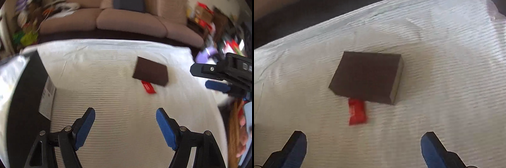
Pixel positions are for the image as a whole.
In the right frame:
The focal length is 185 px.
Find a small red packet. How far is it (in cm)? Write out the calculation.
Location: (357, 111)
Endpoints: (357, 99), (358, 124)
Span in pixels = sqrt((358 - 357)^2 + (124 - 99)^2) = 25 px
Physical span: about 3.6 cm
Distance from the camera = focal length * physical span / span in pixels = 185 * 3.6 / 25 = 26.6 cm
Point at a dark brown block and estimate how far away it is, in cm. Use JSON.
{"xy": [368, 76], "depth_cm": 25.6}
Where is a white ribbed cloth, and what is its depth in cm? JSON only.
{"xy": [398, 154], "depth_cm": 21.2}
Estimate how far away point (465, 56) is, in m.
0.236
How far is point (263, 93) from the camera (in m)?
0.357
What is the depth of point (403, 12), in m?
0.304
